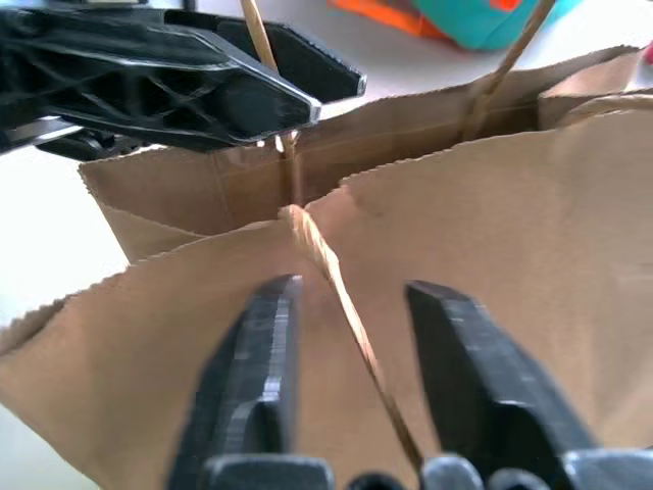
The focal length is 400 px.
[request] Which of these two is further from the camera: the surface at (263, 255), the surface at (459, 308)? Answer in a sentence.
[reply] For the surface at (263, 255) versus the surface at (459, 308), the deeper object is the surface at (263, 255).
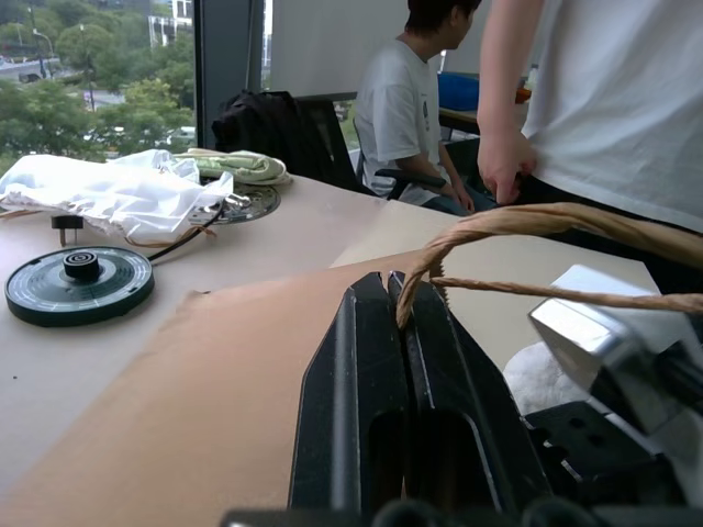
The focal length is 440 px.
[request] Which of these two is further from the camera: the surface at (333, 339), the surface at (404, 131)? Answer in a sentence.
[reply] For the surface at (333, 339) versus the surface at (404, 131), the deeper object is the surface at (404, 131).
